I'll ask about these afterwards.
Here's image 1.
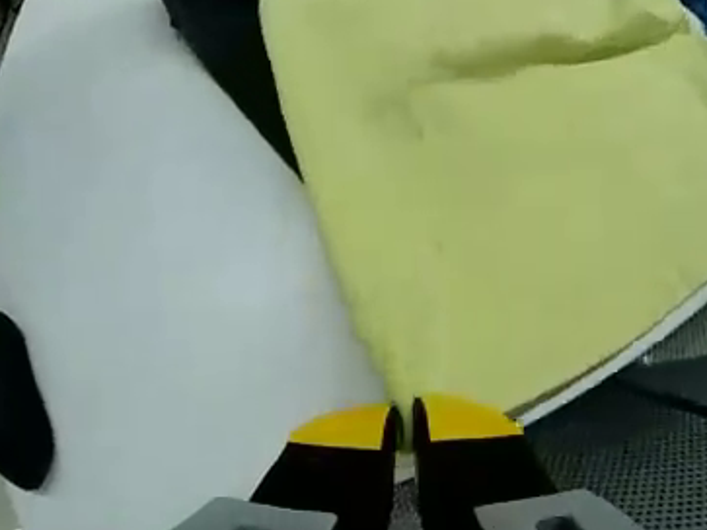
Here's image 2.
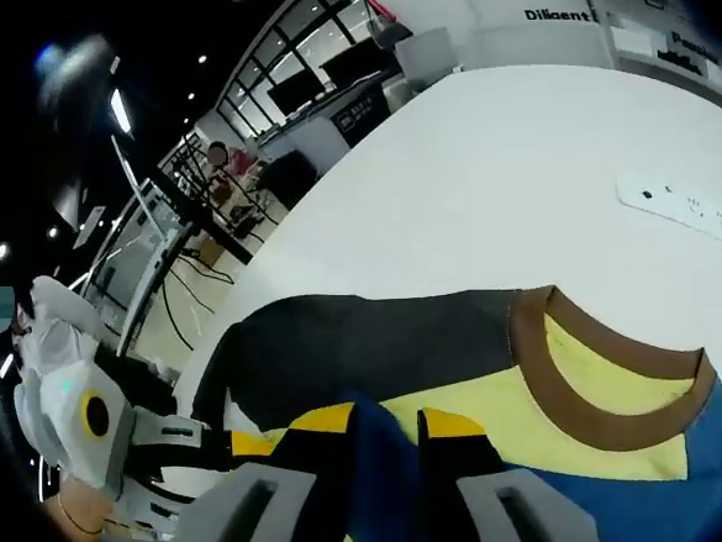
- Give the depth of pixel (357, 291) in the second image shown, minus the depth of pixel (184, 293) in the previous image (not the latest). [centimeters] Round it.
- 4 centimeters
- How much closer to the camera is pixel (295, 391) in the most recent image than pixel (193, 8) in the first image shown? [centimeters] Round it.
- 3 centimeters
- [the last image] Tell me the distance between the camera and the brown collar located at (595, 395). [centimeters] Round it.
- about 8 centimeters
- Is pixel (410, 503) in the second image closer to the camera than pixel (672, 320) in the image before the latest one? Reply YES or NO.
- YES
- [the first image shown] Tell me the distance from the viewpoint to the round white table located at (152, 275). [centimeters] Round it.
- about 19 centimeters
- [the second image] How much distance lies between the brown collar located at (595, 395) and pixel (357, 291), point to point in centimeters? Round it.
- about 19 centimeters
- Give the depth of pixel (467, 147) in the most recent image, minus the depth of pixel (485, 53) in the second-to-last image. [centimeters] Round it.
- 9 centimeters
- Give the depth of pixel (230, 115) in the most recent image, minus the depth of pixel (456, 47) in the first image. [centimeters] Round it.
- 460 centimeters
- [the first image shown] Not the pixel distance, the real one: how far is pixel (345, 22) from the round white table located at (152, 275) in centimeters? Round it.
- about 17 centimeters
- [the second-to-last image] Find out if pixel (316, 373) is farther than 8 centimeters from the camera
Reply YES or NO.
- YES
